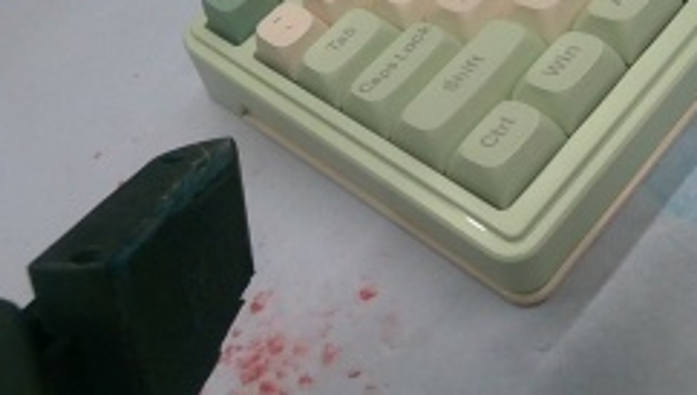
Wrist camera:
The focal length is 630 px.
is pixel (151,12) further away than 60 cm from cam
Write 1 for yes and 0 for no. 0
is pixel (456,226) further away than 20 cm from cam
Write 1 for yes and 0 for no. 0
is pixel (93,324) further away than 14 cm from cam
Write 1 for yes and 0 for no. 0
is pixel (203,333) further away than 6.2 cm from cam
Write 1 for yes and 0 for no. 1
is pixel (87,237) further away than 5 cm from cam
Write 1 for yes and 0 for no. 1
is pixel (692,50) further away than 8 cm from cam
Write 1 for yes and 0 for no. 1
